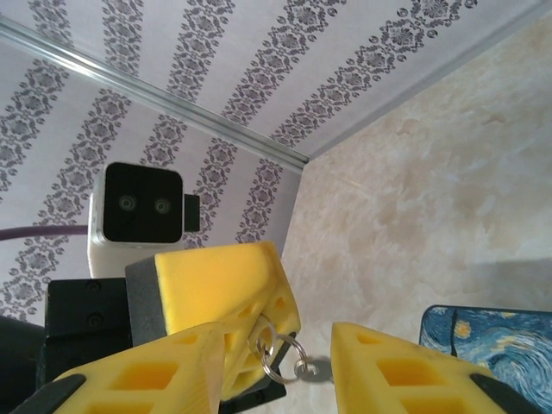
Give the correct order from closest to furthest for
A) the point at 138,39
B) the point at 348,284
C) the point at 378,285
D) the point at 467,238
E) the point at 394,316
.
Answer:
1. the point at 467,238
2. the point at 394,316
3. the point at 378,285
4. the point at 348,284
5. the point at 138,39

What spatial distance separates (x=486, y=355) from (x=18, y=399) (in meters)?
0.275

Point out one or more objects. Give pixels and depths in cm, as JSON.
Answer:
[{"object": "box", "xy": [492, 345], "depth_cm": 22.4}, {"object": "key", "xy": [278, 349], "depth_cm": 12.6}]

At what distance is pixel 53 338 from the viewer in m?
0.129

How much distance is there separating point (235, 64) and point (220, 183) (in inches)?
11.49

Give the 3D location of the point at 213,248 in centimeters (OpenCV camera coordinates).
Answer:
(-2.0, 1.2, 11.0)

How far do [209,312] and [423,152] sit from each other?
449 mm

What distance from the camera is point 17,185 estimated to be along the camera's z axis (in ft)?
2.182

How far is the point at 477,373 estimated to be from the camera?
64mm

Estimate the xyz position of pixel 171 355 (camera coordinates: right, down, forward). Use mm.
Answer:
(-22, 31, 72)

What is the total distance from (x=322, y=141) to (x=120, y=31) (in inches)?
18.89

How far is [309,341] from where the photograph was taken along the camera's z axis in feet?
1.852

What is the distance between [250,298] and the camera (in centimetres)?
10.2

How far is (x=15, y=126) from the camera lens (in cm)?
68.0

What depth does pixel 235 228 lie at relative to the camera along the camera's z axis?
0.831m

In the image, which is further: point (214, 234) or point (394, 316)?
point (214, 234)

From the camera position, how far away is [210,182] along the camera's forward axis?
2.717ft

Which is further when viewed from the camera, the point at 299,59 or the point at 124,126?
the point at 124,126
